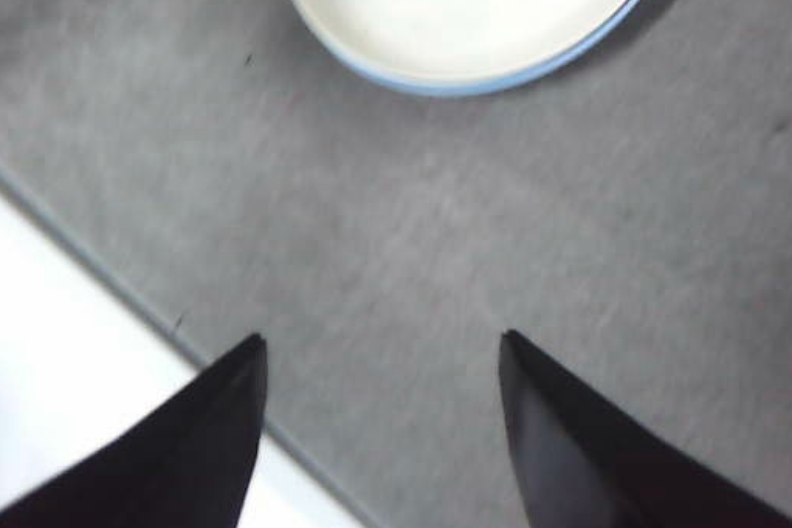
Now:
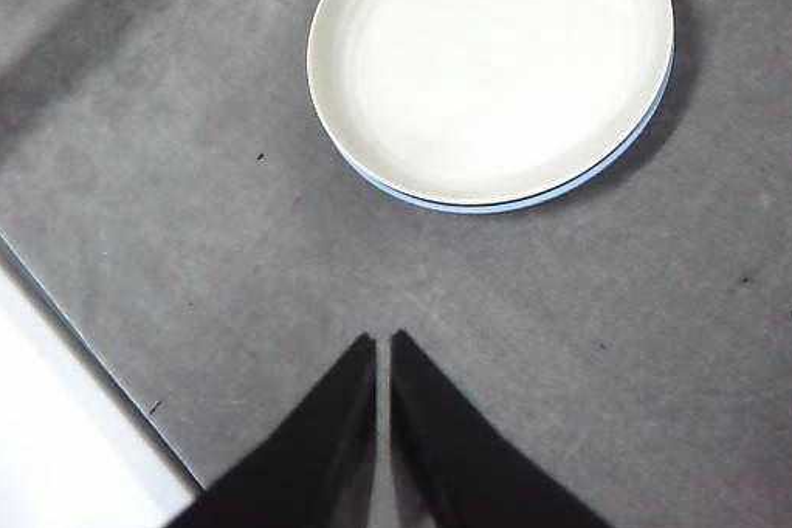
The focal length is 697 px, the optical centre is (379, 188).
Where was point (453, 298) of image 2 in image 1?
[466, 183]
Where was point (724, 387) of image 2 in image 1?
[762, 242]
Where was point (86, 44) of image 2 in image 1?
out of view
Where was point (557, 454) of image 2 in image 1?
[587, 329]
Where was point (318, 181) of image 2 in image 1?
[312, 79]
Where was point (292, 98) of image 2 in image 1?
out of view
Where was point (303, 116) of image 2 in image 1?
[288, 11]
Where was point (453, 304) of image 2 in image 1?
[466, 189]
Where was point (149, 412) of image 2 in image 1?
[171, 331]
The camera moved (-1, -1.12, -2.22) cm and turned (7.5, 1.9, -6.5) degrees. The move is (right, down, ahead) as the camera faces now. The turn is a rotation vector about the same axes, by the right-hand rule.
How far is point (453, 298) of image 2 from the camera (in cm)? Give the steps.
In image 1: (466, 183)
Lens distortion: small
Corrected for the turn = (466, 183) rotated by (-7.5, -1.9, 6.5) degrees = (438, 283)
Parallax in x = 438 - 453 = -15 px
Pixels from centre = 438 - 379 = 59 px
Depth = (focal length * move right - pixels from centre * move ahead) / parallax = (697 * (-1) - 59 * (-2.22)) / (-15) = (-697 - (-130.98)) / (-15) = -566.02 / (-15) = 37.7 cm
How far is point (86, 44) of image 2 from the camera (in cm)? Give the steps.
In image 1: out of view, so can't triangulate
Depth by eye: about 52.5 cm
